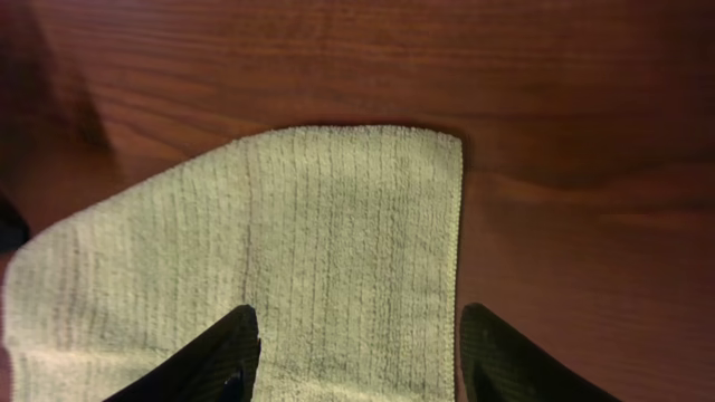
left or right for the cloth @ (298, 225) left
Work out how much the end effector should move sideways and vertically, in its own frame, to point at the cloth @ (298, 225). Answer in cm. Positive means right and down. [-3.4, 3.4]
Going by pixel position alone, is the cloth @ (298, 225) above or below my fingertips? above
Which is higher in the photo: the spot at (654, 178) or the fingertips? the spot at (654, 178)
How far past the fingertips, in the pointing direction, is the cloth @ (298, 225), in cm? 12.1
